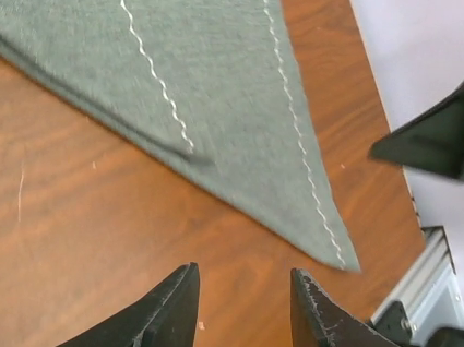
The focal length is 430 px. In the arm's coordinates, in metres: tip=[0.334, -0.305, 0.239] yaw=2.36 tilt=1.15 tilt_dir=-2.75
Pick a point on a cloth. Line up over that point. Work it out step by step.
Cloth: at (158, 36)
Where the gripper would land: (48, 271)
Offset right in the picture: about 0.075 m
Offset up in the picture: about 0.214 m
Picture right, in the arm's axes = (cos(yaw), sin(yaw)) = (cos(2.36), sin(2.36)) = (-0.710, 0.704)
Picture up, in the arm's axes = (-sin(yaw), cos(yaw)) = (-0.704, -0.710)
Move = offset right * picture right + offset up * picture up = 0.075 * (-0.710, 0.704) + 0.214 * (-0.704, -0.710) = (-0.204, -0.099) m
New position = tip + move = (0.334, -0.305) + (-0.204, -0.099) = (0.130, -0.404) m
Length of the move = sqrt((-0.204)^2 + (-0.099)^2) = 0.227 m
Lined up before the move (within 0.02 m)? 0.227 >= 0.02, so no
